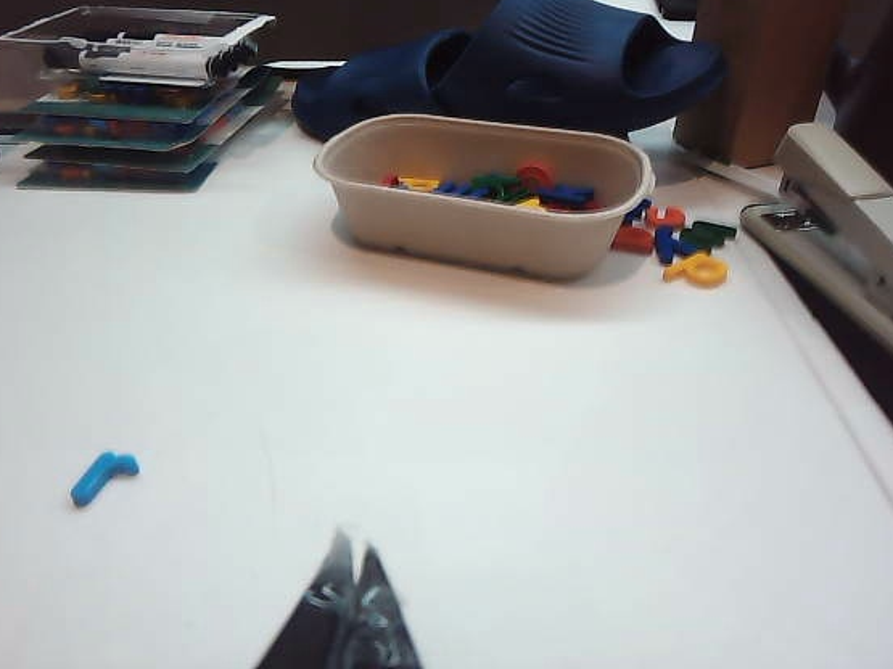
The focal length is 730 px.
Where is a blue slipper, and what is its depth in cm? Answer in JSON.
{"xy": [559, 58], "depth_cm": 46.6}
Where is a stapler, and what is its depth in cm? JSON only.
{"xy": [843, 230], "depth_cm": 37.4}
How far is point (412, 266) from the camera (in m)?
0.419
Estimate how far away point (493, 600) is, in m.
0.242
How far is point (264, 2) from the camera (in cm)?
65.5
